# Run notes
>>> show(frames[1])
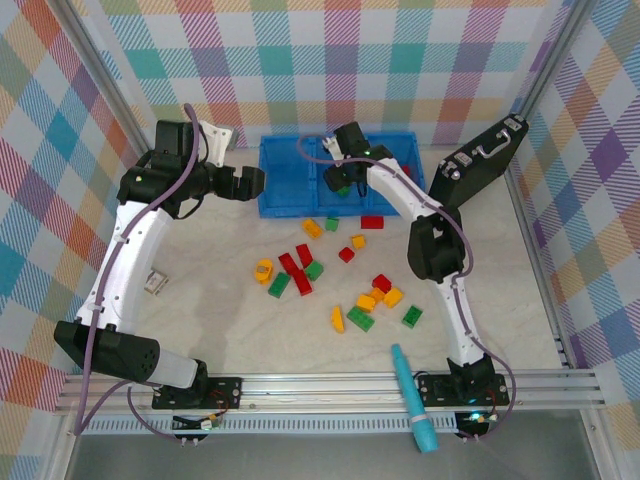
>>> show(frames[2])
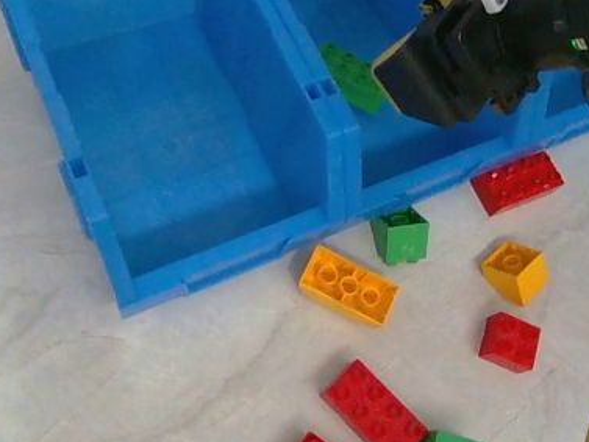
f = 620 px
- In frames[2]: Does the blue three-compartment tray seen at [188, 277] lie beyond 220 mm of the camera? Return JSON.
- {"estimate": true}
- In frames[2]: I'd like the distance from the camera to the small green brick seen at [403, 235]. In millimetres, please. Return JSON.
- {"estimate_mm": 436}
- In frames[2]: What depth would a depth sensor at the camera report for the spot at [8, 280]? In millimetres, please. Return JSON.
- {"estimate_mm": 400}
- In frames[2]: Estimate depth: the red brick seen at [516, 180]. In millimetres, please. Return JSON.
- {"estimate_mm": 481}
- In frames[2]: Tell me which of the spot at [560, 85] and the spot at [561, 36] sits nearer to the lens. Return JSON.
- {"estimate": "spot at [561, 36]"}
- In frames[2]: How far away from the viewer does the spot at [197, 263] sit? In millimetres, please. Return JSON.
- {"estimate_mm": 372}
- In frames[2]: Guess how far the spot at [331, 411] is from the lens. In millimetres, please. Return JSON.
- {"estimate_mm": 410}
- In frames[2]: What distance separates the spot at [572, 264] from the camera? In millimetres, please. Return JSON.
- {"estimate_mm": 484}
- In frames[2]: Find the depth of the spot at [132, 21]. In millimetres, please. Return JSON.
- {"estimate_mm": 472}
